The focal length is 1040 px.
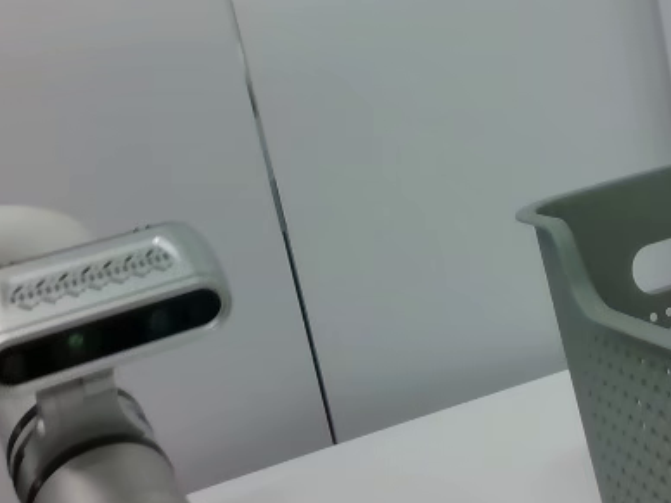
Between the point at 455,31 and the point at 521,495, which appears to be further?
the point at 455,31

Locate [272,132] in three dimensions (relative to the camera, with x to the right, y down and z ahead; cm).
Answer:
(-5.2, -9.8, 86.1)

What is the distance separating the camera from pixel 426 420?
2.713 feet

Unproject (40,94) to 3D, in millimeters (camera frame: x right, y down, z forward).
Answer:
(-228, -123, 823)

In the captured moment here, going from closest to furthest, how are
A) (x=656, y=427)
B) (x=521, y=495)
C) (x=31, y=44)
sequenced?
(x=656, y=427), (x=521, y=495), (x=31, y=44)

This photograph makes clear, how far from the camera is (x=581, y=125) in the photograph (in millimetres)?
907

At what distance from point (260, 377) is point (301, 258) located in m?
0.106

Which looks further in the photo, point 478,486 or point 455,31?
point 455,31

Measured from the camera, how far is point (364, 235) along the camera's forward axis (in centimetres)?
88.9

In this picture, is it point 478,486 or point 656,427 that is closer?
point 656,427

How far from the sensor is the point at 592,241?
531mm

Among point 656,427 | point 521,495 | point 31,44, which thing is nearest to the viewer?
point 656,427

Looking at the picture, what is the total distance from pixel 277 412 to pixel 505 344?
0.681ft

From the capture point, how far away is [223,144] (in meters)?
0.855

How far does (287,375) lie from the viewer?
895 mm

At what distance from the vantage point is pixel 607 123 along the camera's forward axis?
2.986ft

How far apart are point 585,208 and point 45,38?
47.7 centimetres

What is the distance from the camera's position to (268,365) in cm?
89.1

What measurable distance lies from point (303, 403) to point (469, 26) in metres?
0.350

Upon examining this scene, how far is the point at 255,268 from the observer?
2.875ft

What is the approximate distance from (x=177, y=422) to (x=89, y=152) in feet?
0.763

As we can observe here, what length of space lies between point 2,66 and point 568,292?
530 mm

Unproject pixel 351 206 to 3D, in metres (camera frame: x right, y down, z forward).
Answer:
(0.014, -0.038, 0.883)
